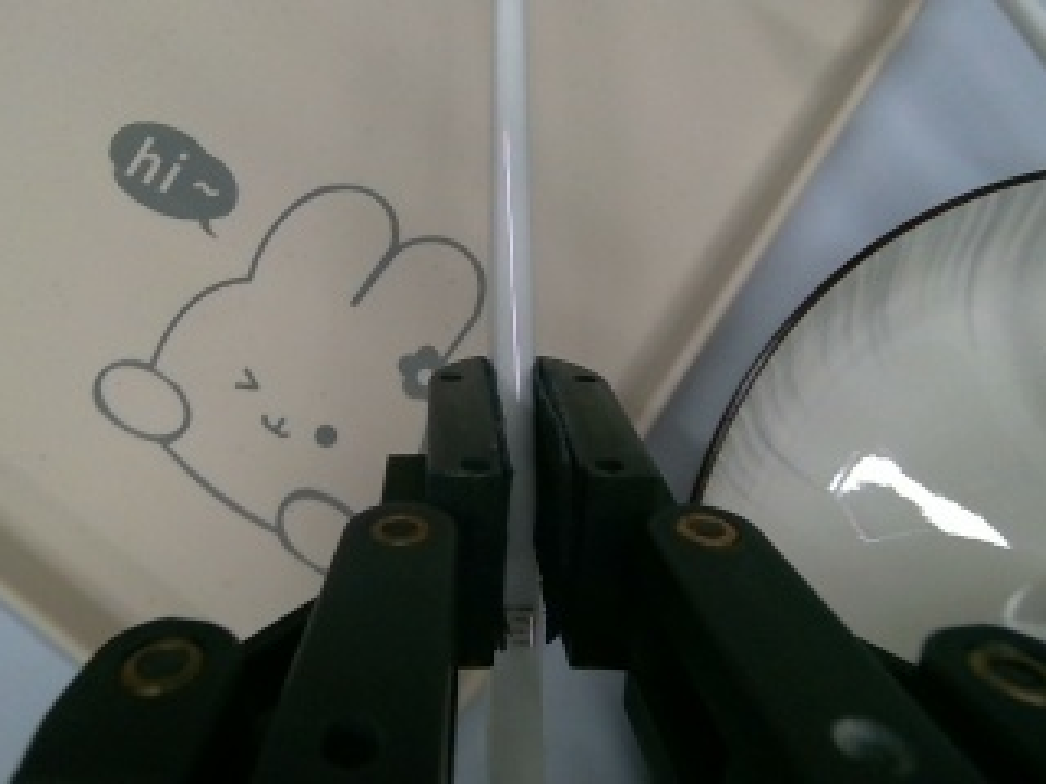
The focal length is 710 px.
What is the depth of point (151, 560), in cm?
14.0
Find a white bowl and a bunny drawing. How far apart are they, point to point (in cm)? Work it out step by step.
White bowl: at (939, 374), depth ~ 14.2 cm
Bunny drawing: at (299, 374), depth ~ 14.7 cm
Difference in the image plane ~ 13.0 cm
Depth difference = 14.7 - 14.2 = 0.5 cm
Total distance = sqrt(difference in the image plane**2 + depth difference**2) = sqrt(13.0**2 + 0.5**2) = 13.0 cm
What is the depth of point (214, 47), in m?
0.161
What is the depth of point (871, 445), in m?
0.143
